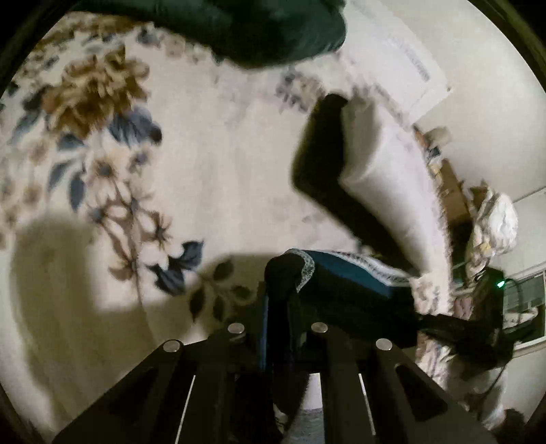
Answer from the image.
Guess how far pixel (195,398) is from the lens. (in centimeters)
approx. 4.2 centimeters
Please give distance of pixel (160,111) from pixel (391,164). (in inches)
approx. 9.6 inches
